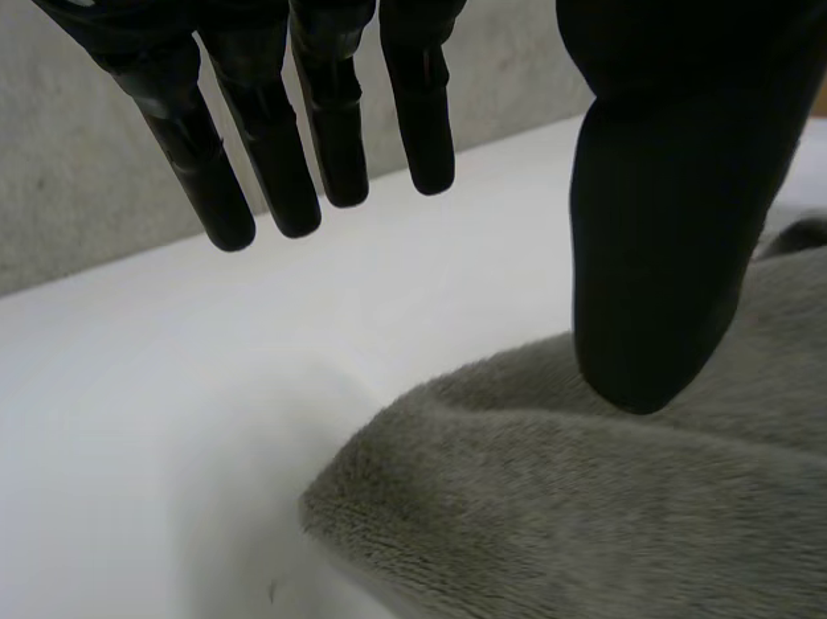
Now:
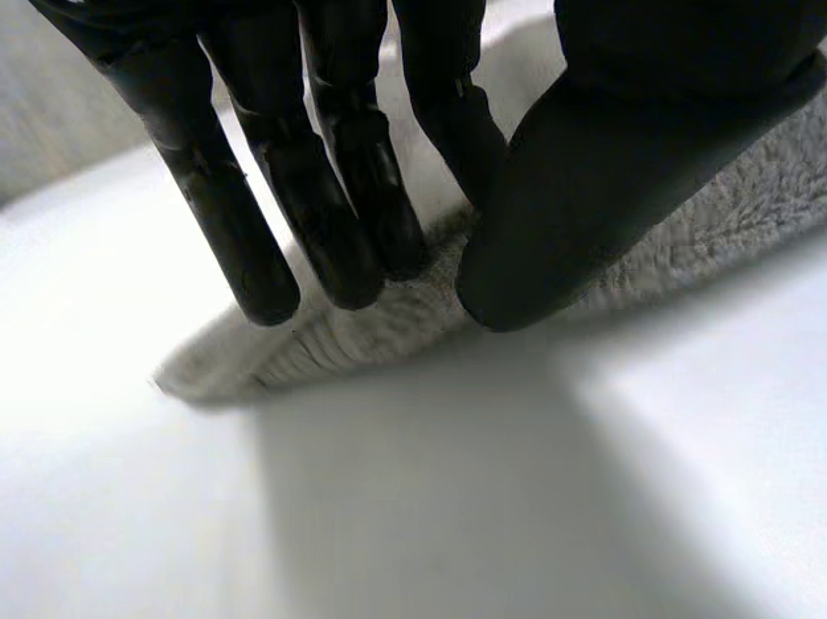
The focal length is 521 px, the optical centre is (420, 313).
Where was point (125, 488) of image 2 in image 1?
out of view
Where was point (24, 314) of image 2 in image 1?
out of view
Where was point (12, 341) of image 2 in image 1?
out of view
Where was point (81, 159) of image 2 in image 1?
out of view
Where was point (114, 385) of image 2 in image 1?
out of view
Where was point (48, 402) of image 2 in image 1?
out of view
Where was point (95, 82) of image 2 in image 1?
out of view
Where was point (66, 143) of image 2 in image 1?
out of view
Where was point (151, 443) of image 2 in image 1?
out of view
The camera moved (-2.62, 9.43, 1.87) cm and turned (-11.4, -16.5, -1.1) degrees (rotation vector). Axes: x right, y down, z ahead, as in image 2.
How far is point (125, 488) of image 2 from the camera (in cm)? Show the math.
In image 1: out of view, so can't triangulate
Depth ≈ 16.2 cm
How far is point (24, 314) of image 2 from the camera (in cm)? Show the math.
In image 1: out of view, so can't triangulate
Depth ≈ 30.0 cm
